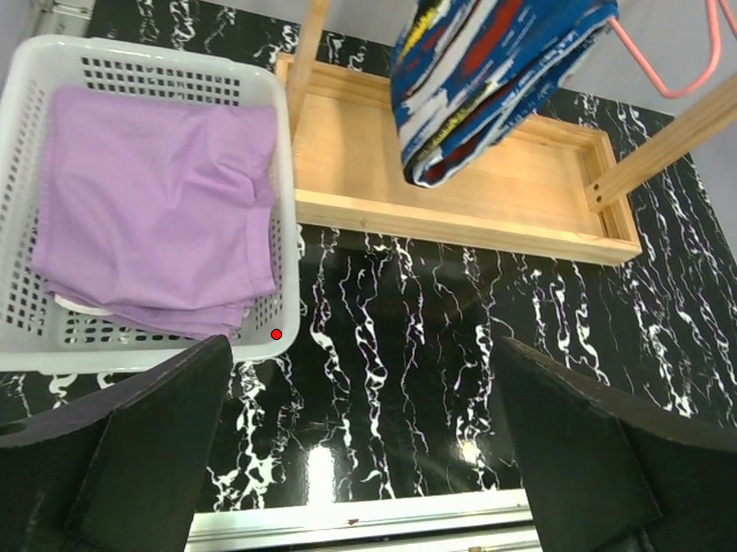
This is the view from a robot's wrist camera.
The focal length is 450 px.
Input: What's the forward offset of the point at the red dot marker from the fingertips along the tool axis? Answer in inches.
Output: 5.8 inches
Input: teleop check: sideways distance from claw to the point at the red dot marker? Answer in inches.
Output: 3.3 inches to the left
